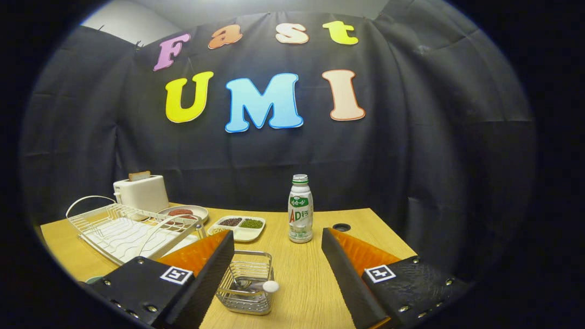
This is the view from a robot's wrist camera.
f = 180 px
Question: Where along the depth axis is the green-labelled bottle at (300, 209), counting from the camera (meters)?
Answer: approximately 0.40 m

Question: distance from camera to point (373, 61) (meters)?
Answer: approximately 0.71 m

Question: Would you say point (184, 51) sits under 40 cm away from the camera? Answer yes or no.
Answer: no

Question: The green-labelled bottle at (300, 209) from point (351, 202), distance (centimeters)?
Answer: approximately 45 cm

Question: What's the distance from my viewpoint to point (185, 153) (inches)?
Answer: approximately 30 in

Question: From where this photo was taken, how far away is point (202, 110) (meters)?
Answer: approximately 0.74 m

